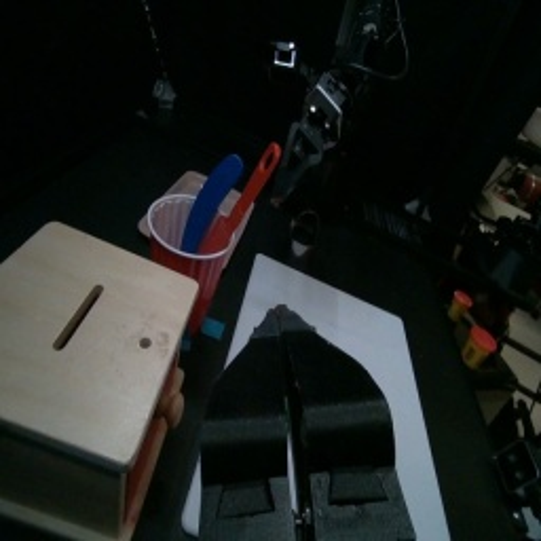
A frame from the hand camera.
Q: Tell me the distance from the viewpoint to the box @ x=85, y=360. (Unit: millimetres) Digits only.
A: 231
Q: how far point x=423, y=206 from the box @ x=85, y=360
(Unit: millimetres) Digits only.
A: 855
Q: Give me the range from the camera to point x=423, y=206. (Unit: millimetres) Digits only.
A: 873
